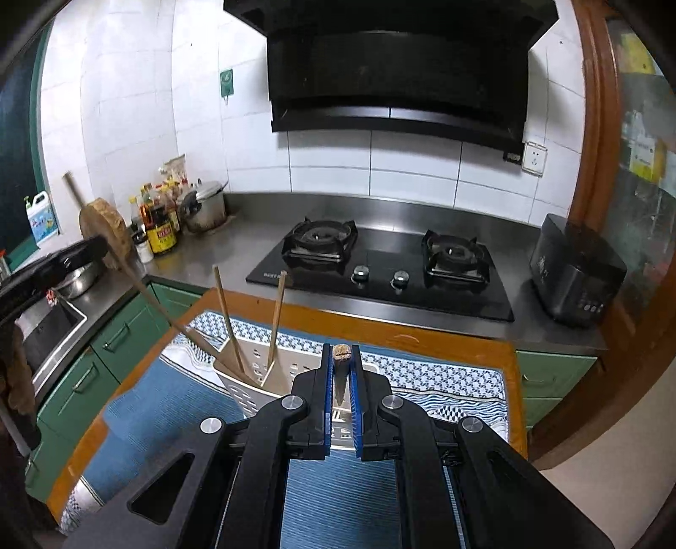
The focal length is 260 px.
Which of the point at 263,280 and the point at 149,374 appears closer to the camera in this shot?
the point at 149,374

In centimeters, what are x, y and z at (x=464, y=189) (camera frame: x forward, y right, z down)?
(82.8, 47.1, -36.2)

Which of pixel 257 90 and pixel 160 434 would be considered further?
pixel 257 90

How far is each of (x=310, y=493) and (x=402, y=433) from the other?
1.036ft

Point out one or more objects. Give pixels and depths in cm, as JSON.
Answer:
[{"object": "black gas hob", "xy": [380, 270], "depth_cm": 74.7}, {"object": "range hood", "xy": [396, 72], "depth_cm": 58.4}, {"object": "wooden table", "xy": [422, 336], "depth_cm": 51.5}, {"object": "white perforated utensil holder", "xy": [245, 380], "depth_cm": 26.6}, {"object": "blue patterned mat", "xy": [178, 406], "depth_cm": 36.4}, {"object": "steel counter", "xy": [237, 245], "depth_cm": 90.1}]

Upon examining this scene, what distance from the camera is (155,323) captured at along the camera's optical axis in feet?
2.75

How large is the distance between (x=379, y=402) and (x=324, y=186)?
1.01 m

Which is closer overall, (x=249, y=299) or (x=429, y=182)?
(x=249, y=299)

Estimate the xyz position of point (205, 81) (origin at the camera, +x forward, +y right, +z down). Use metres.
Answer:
(0.781, -0.592, -0.929)

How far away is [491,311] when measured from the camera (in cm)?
58.7

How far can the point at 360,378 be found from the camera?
0.09 meters

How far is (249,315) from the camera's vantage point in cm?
57.5

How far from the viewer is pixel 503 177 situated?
74.6 centimetres

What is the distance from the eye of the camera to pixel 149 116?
769 millimetres

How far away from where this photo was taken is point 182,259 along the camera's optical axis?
0.84 metres

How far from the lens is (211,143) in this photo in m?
0.97

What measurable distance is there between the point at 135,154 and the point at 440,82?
4.060 feet

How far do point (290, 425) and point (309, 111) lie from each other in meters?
0.97
